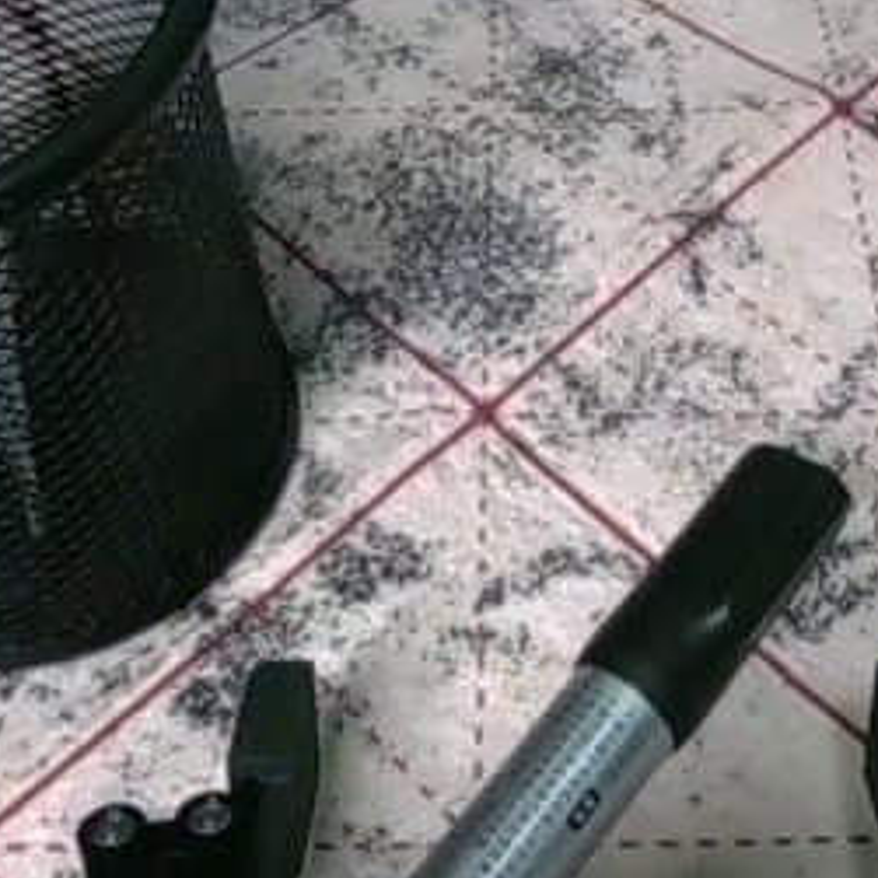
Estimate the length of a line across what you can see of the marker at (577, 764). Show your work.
Actual size ≈ 1.6 cm
Edge pixels: (530, 728), (627, 803)
Size in pixels = √((627 − 530)² + (803 − 728)²) = 123 px
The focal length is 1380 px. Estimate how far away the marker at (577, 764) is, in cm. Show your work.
Depth = focal length × actual size ÷ size in pixels = 1380 × 1.6 ÷ 123 = 18.0 cm
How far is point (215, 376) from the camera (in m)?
0.194
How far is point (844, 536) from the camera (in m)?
0.220
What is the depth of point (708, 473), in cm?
22.7
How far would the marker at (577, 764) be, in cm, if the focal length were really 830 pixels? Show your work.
Depth = focal length × actual size ÷ size in pixels = 830 × 1.6 ÷ 123 = 10.8 cm
